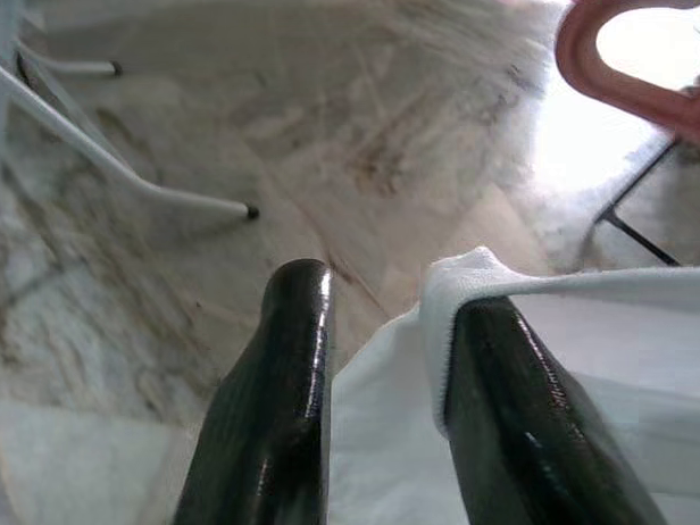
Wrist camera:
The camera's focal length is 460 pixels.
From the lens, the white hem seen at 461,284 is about 85 mm away.
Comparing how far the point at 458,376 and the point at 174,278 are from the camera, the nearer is the point at 458,376.
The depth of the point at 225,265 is 885 mm.
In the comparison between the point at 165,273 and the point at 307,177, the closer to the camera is the point at 165,273.
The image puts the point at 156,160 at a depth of 989 mm.
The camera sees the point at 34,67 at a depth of 870 mm.
